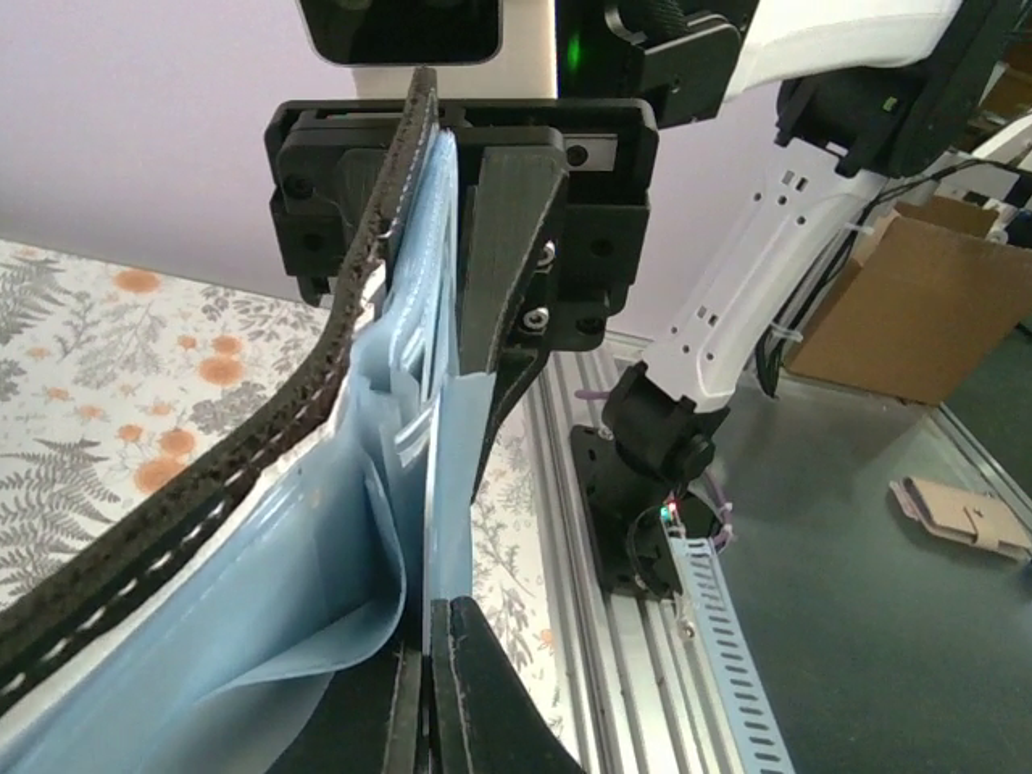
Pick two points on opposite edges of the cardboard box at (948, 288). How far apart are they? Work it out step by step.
True span ≈ 24.3 cm
Edges: (883, 393), (994, 217)
Span in the image = √((994 - 883)² + (393 - 217)²) = 208 px
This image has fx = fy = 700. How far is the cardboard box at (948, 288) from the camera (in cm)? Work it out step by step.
Distance from the camera = focal length · true span / span in the image = 700 · 24.3 / 208 = 81.8 cm
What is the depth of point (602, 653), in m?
0.52
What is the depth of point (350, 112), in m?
0.18
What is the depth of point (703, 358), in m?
0.51
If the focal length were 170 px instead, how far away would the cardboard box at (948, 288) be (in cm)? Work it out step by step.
Distance from the camera = focal length · true span / span in the image = 170 · 24.3 / 208 = 19.9 cm
